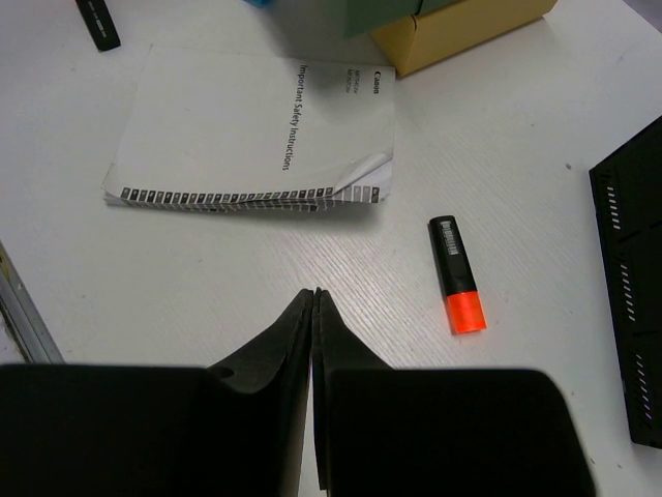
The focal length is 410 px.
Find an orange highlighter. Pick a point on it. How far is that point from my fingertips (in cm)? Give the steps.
Where the fingertips would meet: pixel (314, 299), depth ≈ 14.9 cm
Orange highlighter: pixel (462, 305), depth ≈ 34.0 cm
Forward = object depth − fingertip depth = 34.0 − 14.9 = 19.1 cm
Right of the fingertips ≈ 11.7 cm
Down from the fingertips ≈ 2.6 cm
Total distance = √(forward² + right² + down²) = √(19.1² + 11.7² + 2.6²) = 22.5 cm
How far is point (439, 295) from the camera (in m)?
0.356
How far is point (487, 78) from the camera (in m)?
0.430
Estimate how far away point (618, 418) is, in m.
0.331
